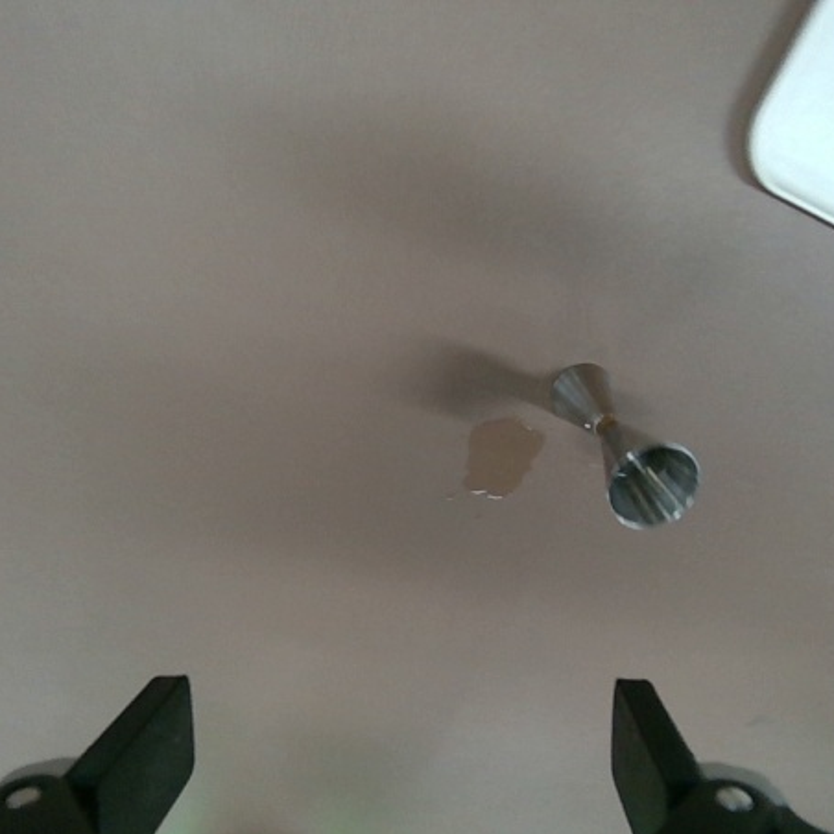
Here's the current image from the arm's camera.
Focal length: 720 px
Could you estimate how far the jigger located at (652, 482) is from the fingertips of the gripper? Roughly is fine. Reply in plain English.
Straight-line range from the fingertips to the jigger located at (652, 482): 23 cm.
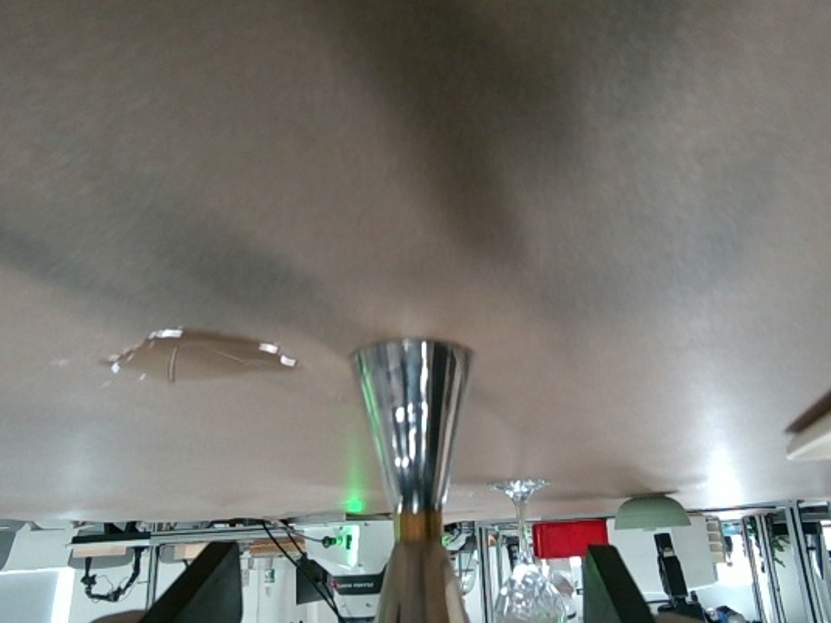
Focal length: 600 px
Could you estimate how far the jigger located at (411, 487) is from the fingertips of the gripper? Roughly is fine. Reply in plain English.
Straight-line range from the fingertips to the jigger located at (411, 487): 3 cm.
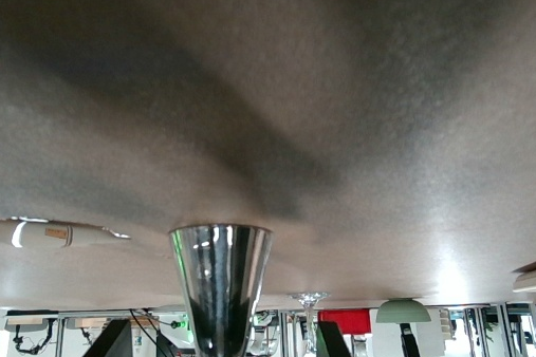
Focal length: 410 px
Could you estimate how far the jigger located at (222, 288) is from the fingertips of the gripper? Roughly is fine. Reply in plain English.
Straight-line range from the fingertips to the jigger located at (222, 288): 4 cm.
